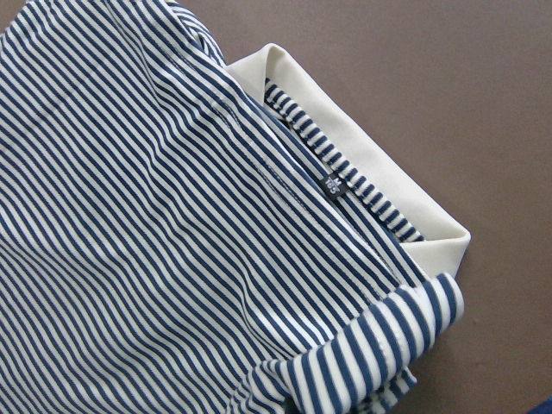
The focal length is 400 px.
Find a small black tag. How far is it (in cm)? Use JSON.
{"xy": [332, 185], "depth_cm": 23.8}
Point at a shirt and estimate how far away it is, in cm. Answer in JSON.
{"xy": [211, 254], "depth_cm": 24.8}
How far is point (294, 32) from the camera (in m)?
0.255
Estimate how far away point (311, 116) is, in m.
0.242
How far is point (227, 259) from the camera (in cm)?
24.7
